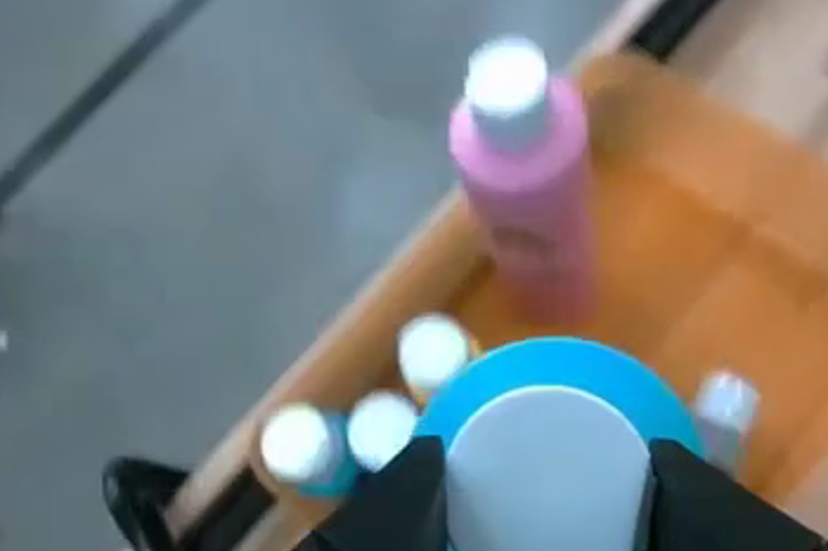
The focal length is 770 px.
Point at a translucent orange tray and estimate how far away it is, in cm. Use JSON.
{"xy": [781, 280], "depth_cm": 37.1}
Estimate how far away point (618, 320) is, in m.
0.382
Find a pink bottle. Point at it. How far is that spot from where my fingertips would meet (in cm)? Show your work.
Where the fingertips would meet: at (544, 491), depth ≈ 11.0 cm
Pink bottle: at (519, 128), depth ≈ 24.7 cm
Forward = object depth - fingertip depth = 24.7 - 11.0 = 13.7 cm
Right of the fingertips ≈ 0.5 cm
Down from the fingertips ≈ -9.2 cm
Total distance = √(forward² + right² + down²) = √(13.7² + 0.5² + (-9.2)²) = 16.5 cm
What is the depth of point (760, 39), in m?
0.414
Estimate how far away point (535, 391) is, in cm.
9.8
